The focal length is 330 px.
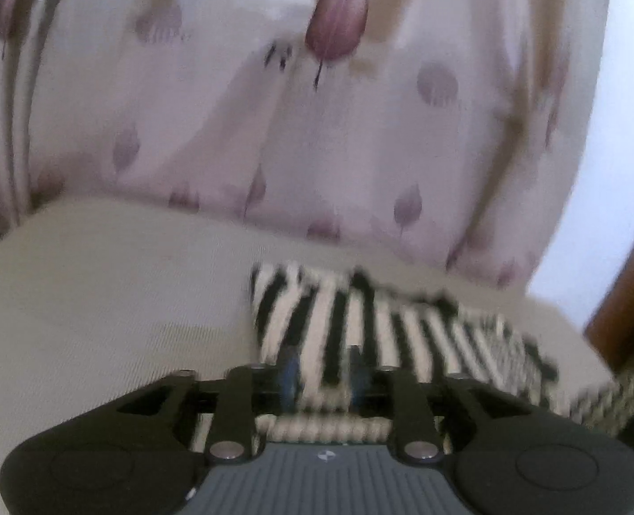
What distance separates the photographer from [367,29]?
0.40 metres

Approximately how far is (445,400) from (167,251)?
0.43 m

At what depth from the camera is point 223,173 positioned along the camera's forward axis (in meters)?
0.53

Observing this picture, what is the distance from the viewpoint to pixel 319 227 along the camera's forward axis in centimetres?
58.9

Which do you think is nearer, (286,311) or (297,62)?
(286,311)

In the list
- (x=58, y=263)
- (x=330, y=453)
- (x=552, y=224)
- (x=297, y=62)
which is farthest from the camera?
(x=552, y=224)

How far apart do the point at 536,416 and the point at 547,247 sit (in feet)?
2.50

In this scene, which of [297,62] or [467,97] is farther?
[467,97]

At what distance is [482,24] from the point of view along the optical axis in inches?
16.16

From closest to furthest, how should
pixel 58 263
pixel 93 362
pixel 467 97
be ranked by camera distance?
pixel 93 362, pixel 58 263, pixel 467 97

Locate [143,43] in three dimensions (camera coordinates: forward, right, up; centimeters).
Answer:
(40.2, -28.4, 35.5)

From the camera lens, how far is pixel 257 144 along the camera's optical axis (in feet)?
1.68

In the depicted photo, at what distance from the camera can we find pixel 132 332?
11.42 inches

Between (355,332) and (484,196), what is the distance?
40.5 centimetres

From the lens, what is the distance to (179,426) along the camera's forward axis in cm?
6.6

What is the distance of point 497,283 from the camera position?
674 mm

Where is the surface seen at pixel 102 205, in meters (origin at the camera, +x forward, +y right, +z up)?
(0.492, -0.379, 0.097)

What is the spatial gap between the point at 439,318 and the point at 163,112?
0.55m

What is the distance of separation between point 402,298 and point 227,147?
1.220 feet

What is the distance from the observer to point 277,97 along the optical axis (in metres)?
0.48

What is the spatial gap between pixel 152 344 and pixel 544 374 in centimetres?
50.7

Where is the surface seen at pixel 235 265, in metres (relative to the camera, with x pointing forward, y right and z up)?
(0.452, -0.113, -0.010)

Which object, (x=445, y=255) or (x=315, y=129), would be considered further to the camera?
(x=445, y=255)
